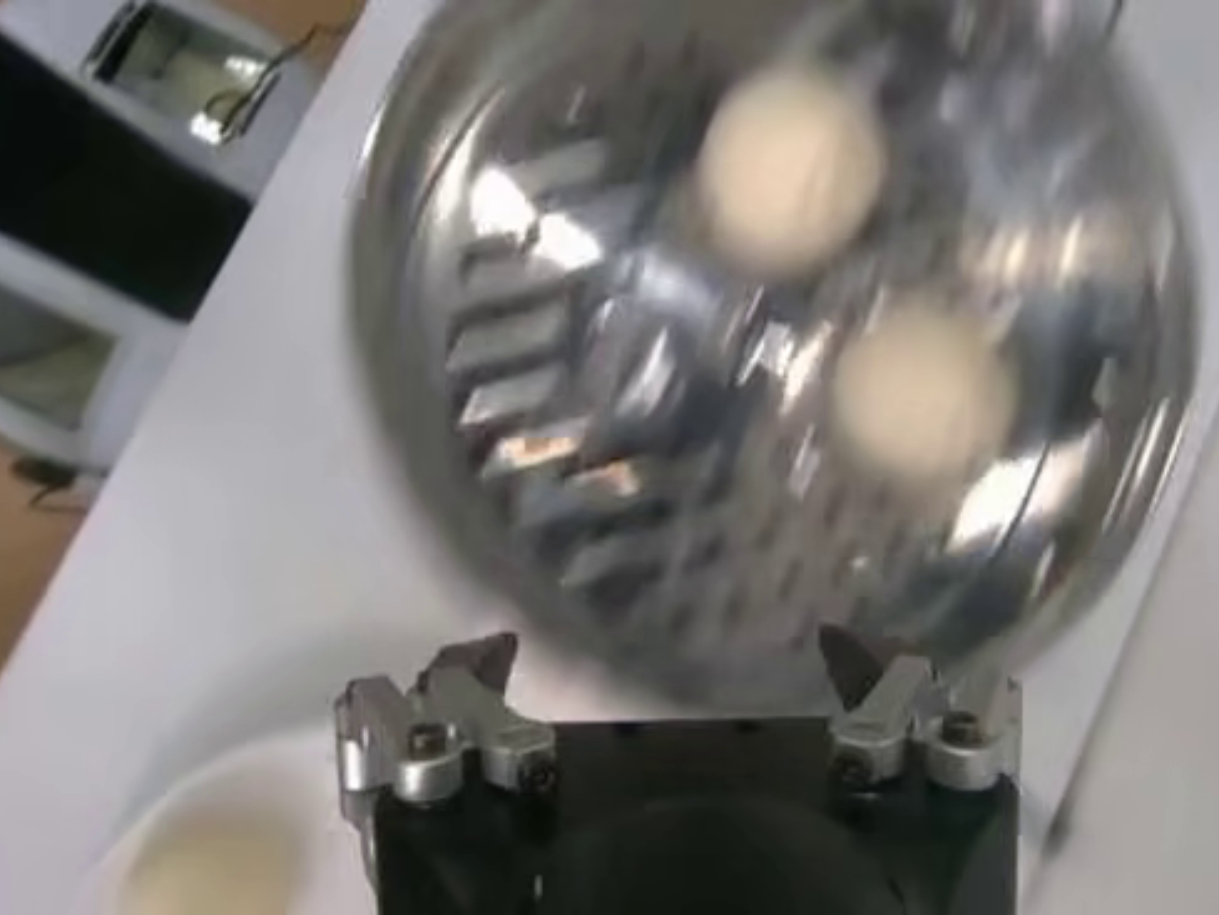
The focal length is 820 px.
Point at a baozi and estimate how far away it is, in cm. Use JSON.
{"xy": [789, 157], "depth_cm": 30.8}
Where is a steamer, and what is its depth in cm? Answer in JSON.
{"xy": [598, 374], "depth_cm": 33.8}
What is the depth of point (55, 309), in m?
0.964
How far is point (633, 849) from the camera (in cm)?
12.6
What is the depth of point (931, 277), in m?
0.343
